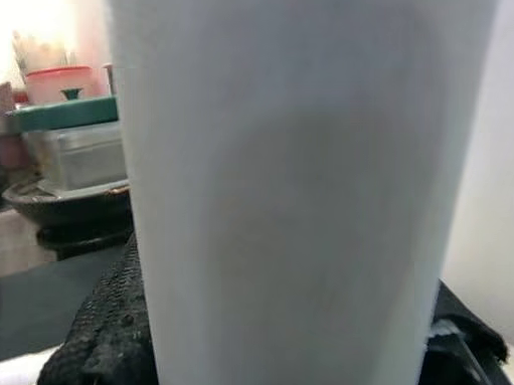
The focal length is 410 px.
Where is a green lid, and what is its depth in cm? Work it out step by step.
Location: (88, 110)
Opposite edges: (60, 103), (63, 127)
Apparent span = √((63 - 60)² + (127 - 103)²) = 24 px
True span ≈ 5.2 cm
Distance = focal length × true span / apparent span = 410 × 5.2 / 24 = 88.8 cm
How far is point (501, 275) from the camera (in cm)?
42.2
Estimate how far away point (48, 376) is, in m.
0.058
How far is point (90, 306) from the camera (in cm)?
6.6
